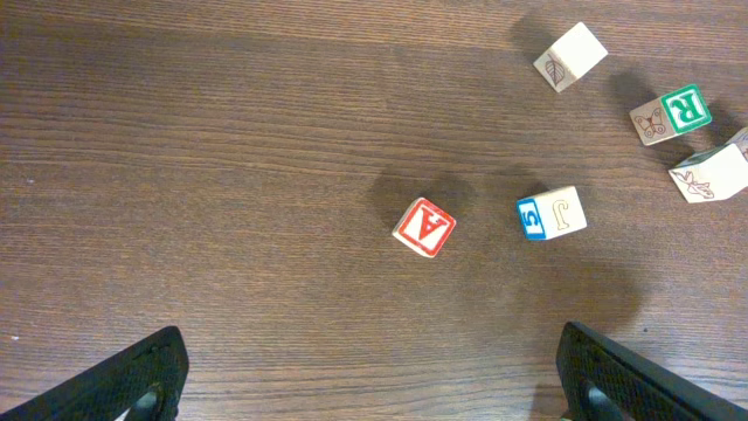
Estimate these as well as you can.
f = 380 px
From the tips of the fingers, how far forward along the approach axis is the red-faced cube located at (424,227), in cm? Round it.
15
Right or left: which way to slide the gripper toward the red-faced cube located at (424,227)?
right
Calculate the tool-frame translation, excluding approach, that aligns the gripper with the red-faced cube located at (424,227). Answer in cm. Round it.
right: 3; down: 5
